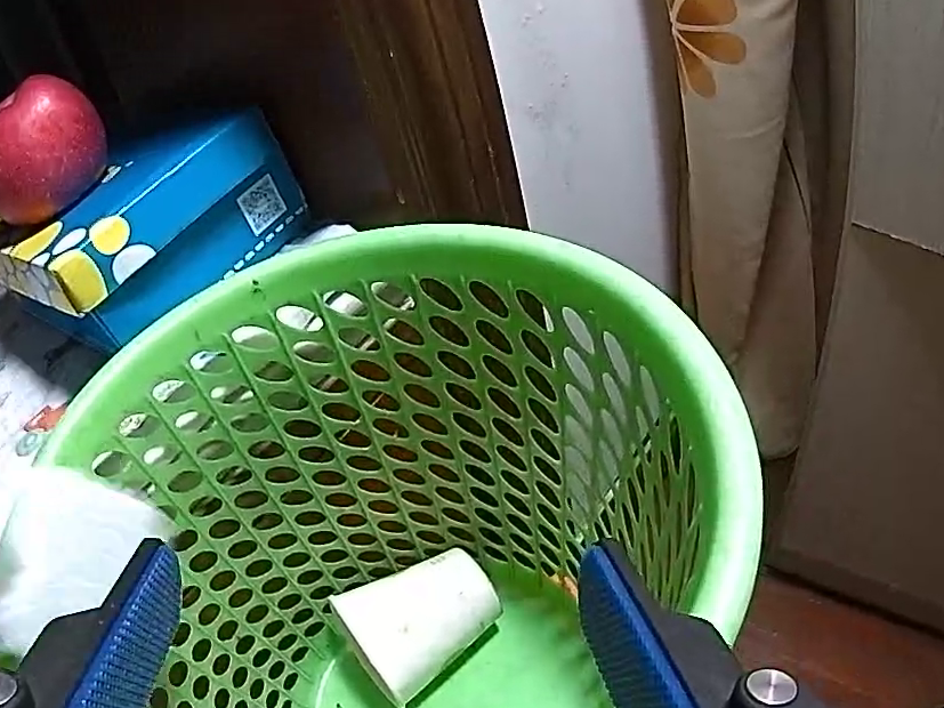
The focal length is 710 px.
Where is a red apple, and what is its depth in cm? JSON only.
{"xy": [42, 147], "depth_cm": 35.2}
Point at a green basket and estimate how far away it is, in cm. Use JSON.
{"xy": [365, 404], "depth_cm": 36.2}
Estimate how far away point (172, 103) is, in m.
0.466
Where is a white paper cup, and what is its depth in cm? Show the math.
Location: (410, 621)
Endpoints: (358, 659), (484, 575)
Size in pixels = sqrt((484 - 358)**2 + (659 - 575)**2) = 151 px
Real size ~ 8.5 cm
Depth = focal length * real size / size in pixels = 710 * 8.5 / 151 = 40.0 cm
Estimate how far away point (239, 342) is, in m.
0.327
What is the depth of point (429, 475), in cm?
39.0
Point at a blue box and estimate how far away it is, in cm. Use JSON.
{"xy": [194, 203], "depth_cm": 36.8}
